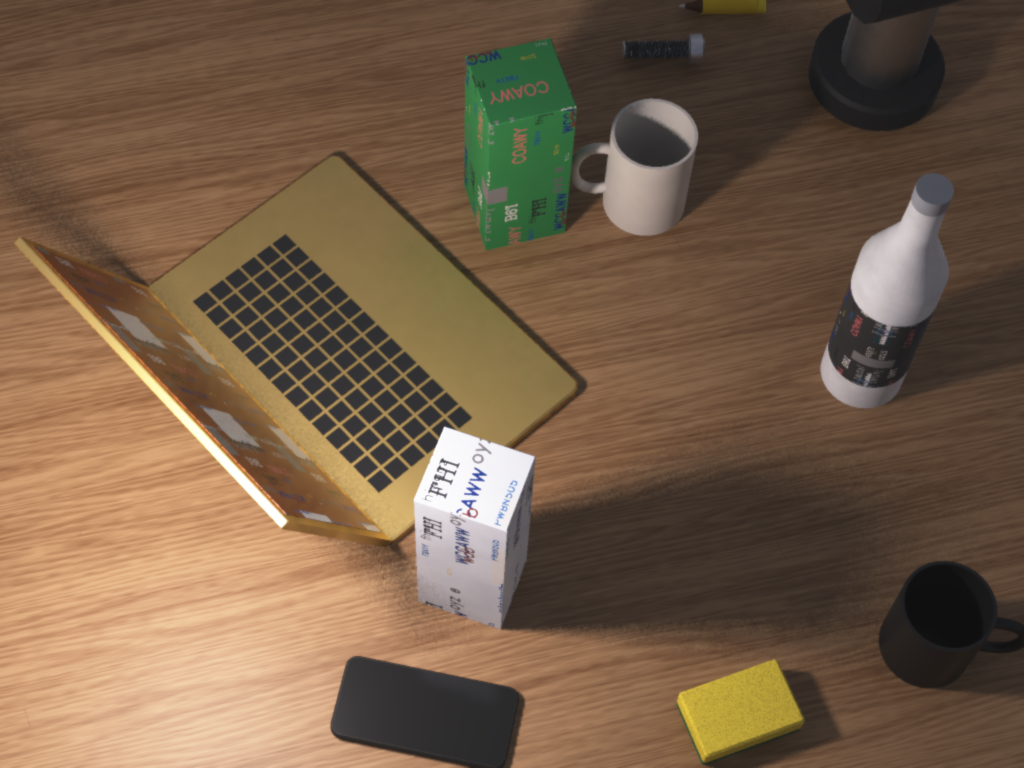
Query: Is the box at pixel (x=518, y=142) in excess of 240 centimetres from the lens? Write 1 for yes and 0 for no.
Result: 0
Query: How far away does the sponge at pixel (x=739, y=711) sit from the point where this was shot? Round it. Don't use digits.
Result: one hundred fifty-seven centimetres
Query: Need depth of the marker at pixel (x=727, y=6) from the camera. Round it. Don't use digits.
Result: one hundred ninety-three centimetres
Query: i need the depth for the mug at pixel (x=945, y=621)
Round it. Don't use digits.
Result: one hundred sixty-three centimetres
